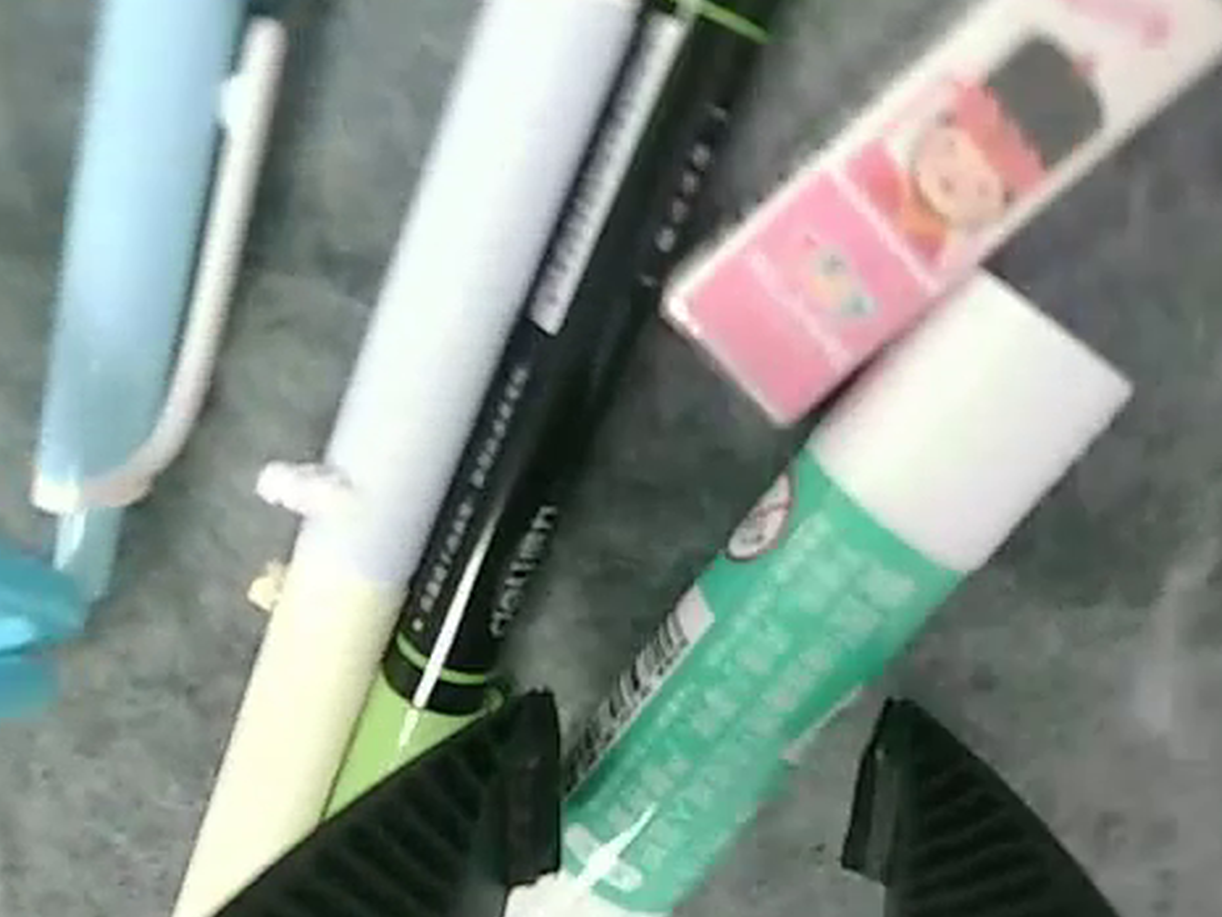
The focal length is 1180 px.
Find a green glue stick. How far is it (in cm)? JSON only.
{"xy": [965, 424], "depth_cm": 10.1}
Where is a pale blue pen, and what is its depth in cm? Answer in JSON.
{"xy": [190, 38], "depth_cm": 10.1}
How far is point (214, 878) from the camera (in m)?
0.130
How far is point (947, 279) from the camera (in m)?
0.101
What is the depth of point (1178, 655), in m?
0.126
